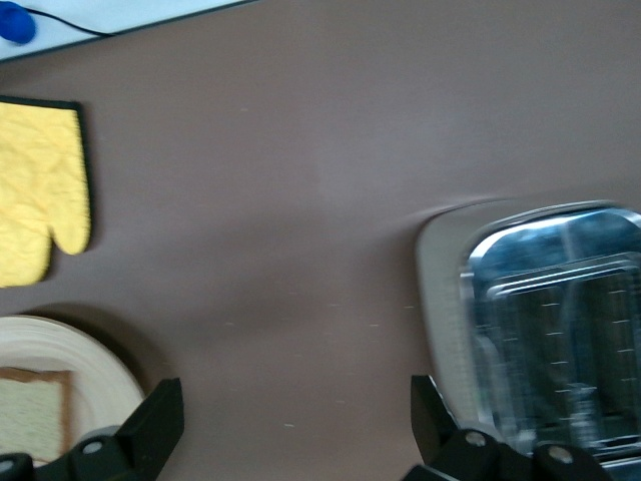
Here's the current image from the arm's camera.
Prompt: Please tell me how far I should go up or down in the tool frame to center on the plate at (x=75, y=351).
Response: Go 4.2 in down.

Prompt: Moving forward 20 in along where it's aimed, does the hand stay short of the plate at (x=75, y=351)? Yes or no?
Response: No

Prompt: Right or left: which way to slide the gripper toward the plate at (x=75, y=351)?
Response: My answer: left.

